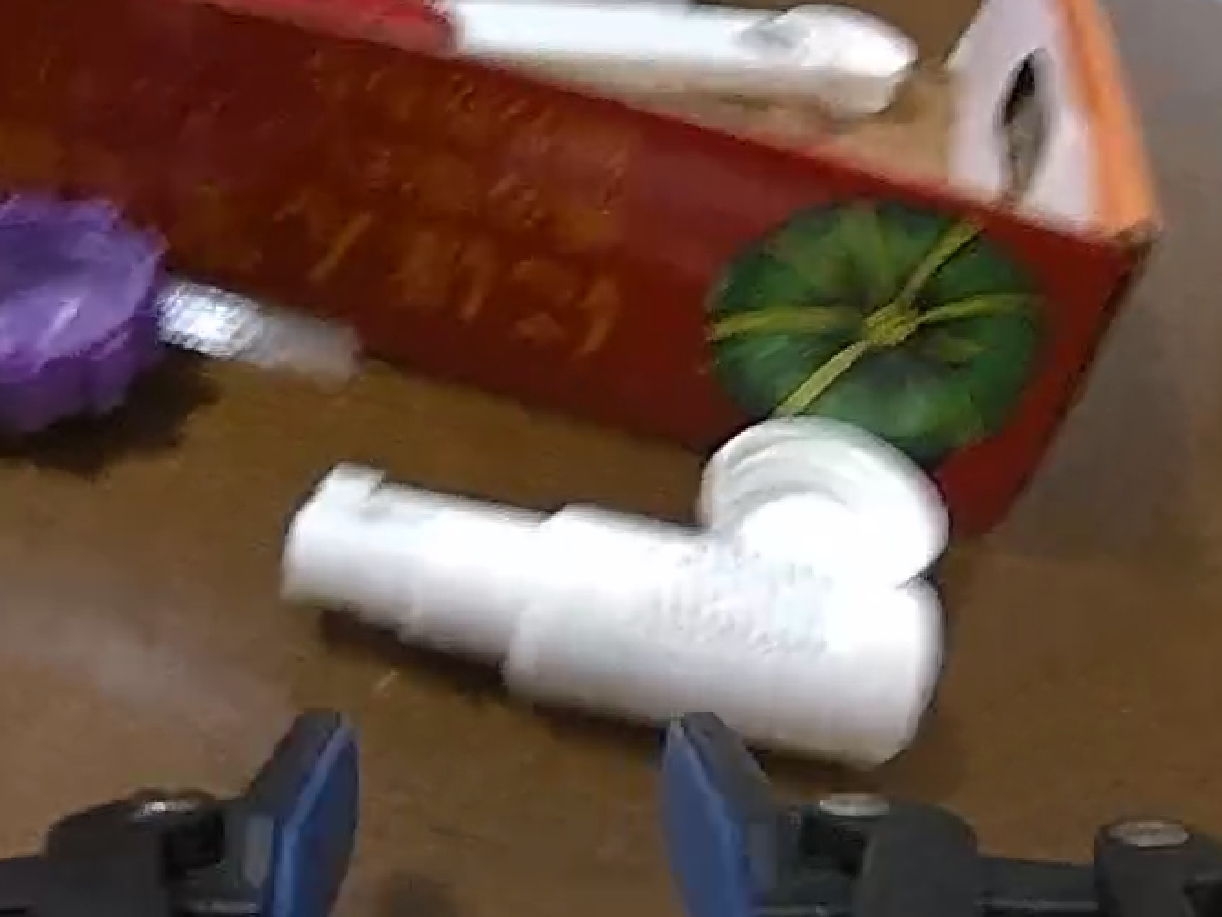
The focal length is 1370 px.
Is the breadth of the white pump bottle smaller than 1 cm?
no
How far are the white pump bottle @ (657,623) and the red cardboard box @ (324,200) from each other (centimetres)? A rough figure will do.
10 cm
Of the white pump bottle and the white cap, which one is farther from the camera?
the white cap
